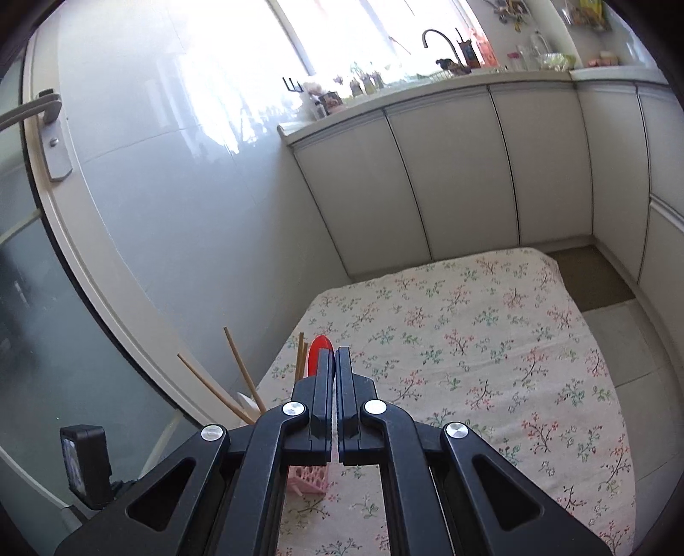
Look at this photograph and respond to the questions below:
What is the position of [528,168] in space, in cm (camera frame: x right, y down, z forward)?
(72.7, -44.9, 70.4)

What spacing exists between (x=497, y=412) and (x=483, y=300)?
0.238m

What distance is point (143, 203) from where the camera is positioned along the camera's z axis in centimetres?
41.9

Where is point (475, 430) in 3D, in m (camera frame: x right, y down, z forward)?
(0.185, 0.185, 0.271)

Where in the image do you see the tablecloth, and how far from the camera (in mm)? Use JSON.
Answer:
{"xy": [470, 363], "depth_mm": 363}

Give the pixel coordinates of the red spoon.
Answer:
[320, 344]

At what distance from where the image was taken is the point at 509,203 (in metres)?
0.813

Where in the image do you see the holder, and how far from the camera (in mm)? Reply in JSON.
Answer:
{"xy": [310, 479], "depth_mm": 258}

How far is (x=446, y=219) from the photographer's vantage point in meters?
0.944

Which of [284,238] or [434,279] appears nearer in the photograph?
[434,279]

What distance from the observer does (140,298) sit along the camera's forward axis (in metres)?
0.304

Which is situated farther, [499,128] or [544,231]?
[544,231]

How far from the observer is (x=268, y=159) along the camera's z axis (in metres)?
0.824

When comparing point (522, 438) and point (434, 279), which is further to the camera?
point (434, 279)

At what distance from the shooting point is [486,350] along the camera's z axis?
1.200 feet

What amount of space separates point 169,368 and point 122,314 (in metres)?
0.109

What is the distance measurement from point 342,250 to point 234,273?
635 mm

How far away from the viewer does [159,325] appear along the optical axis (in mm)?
326

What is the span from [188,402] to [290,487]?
0.669 ft

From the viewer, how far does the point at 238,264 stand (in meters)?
0.663
